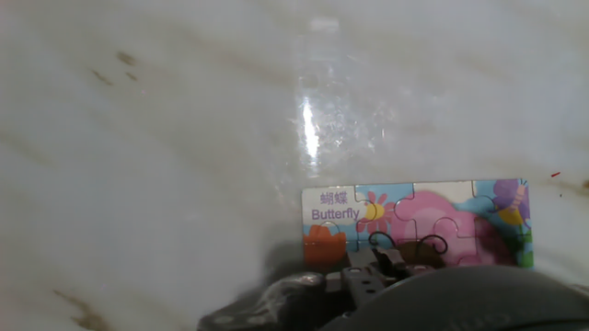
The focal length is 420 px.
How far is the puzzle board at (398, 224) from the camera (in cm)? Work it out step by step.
True span ≈ 12.0 cm
Edges: (304, 225), (530, 223)
Span in the image = sqrt((530 - 304)^2 + (225 - 223)^2) = 226 px
Distance = focal length * true span / span in the image = 420 * 12.0 / 226 = 22.3 cm
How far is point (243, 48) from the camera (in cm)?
23.2
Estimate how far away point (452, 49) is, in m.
0.230
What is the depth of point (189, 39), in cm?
23.3
